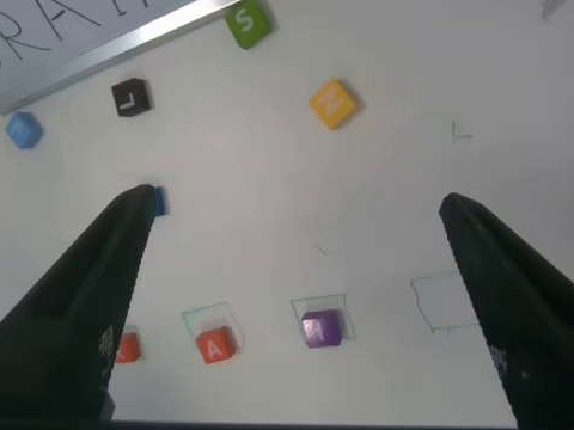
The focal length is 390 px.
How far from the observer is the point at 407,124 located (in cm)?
31.8

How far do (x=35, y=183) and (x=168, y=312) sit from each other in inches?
8.68

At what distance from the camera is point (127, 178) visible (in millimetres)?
401

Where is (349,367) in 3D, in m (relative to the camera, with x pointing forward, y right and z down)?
(0.363, 0.058, 0.142)

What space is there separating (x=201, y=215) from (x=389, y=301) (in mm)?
194

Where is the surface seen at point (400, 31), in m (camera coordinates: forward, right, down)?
(0.308, 0.088, -0.143)

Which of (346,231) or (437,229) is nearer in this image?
(437,229)

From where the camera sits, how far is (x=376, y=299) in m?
0.347

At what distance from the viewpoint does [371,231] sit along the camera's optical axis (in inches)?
13.34

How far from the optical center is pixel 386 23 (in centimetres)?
31.0

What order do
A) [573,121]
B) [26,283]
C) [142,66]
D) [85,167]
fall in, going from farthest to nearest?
[26,283] → [85,167] → [142,66] → [573,121]

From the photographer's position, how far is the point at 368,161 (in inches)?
13.00

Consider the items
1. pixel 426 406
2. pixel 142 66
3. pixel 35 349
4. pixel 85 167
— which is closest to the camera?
pixel 35 349

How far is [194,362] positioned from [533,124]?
0.380 m

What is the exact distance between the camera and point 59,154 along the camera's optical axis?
0.421 meters

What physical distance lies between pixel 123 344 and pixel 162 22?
1.092 feet

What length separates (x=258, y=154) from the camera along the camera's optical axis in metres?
0.356

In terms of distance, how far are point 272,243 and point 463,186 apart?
16.9 cm

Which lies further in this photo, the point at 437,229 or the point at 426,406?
the point at 426,406

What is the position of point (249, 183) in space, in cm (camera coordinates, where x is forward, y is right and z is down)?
(36.3, -3.5, -2.9)

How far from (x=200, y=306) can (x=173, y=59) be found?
9.70 inches

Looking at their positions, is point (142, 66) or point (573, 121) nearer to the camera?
point (573, 121)

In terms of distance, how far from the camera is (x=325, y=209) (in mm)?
347
